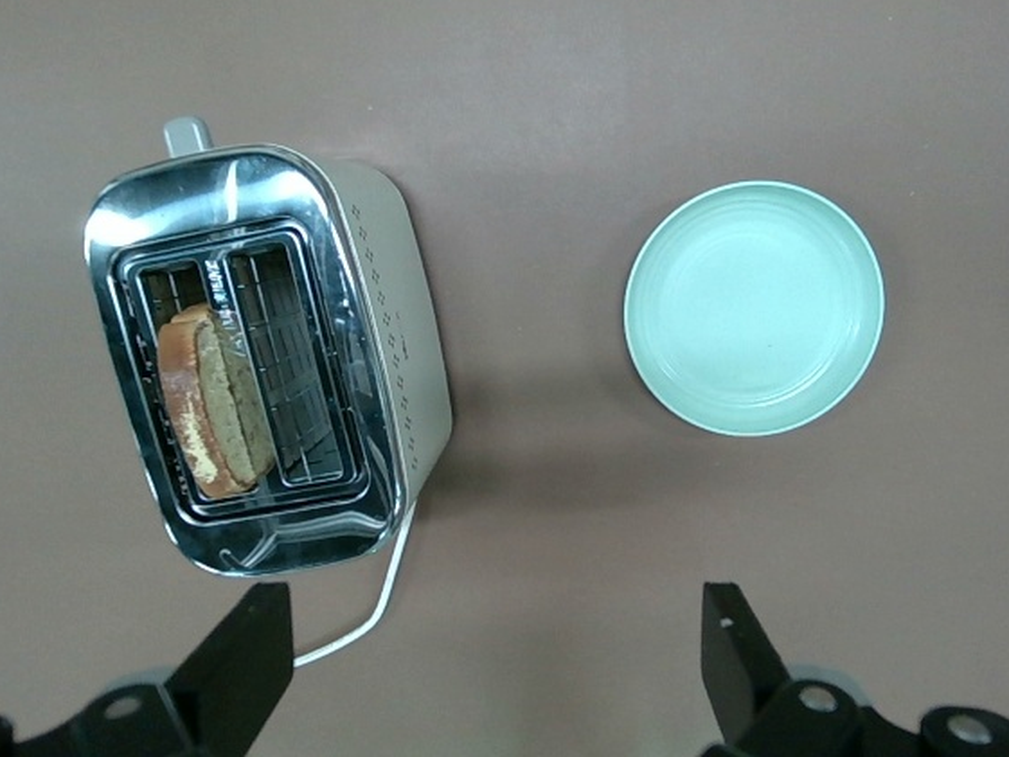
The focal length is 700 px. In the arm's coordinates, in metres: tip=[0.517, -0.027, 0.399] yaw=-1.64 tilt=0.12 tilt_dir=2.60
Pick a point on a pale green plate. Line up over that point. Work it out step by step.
Pale green plate: at (756, 297)
Going straight down, the gripper lands at: (559, 310)
Gap right in the image: about 0.157 m
Gap up in the image: about 0.009 m
Image right, in the arm's axes = (cos(yaw), sin(yaw)) = (cos(-1.64), sin(-1.64)) = (-0.069, -0.998)
Image up, in the arm's axes = (-sin(yaw), cos(yaw)) = (0.998, -0.069)
Move = gap right * image right + gap up * image up = 0.157 * (-0.069, -0.998) + 0.009 * (0.998, -0.069) = (-0.002, -0.157) m
Goal = tip + move = (0.517, -0.027) + (-0.002, -0.157) = (0.515, -0.184) m
Distance to move = sqrt((-0.002)^2 + (-0.157)^2) = 0.157 m
Lined up already (within 0.02 m)? 0.157 >= 0.02, so no
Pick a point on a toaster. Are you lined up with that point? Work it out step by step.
Toaster: at (295, 245)
Going straight down, the gripper lands at: (559, 310)
Gap right in the image: about -0.136 m
Gap up in the image: about 0.069 m
Image right, in the arm's axes = (cos(yaw), sin(yaw)) = (cos(-1.64), sin(-1.64)) = (-0.069, -0.998)
Image up, in the arm's axes = (-sin(yaw), cos(yaw)) = (0.998, -0.069)
Move = gap right * image right + gap up * image up = -0.136 * (-0.069, -0.998) + 0.069 * (0.998, -0.069) = (0.078, 0.131) m
Goal = tip + move = (0.517, -0.027) + (0.078, 0.131) = (0.595, 0.104) m
Distance to move = sqrt(0.078^2 + 0.131^2) = 0.152 m
Lined up (within 0.02 m)? 0.152 >= 0.02, so no
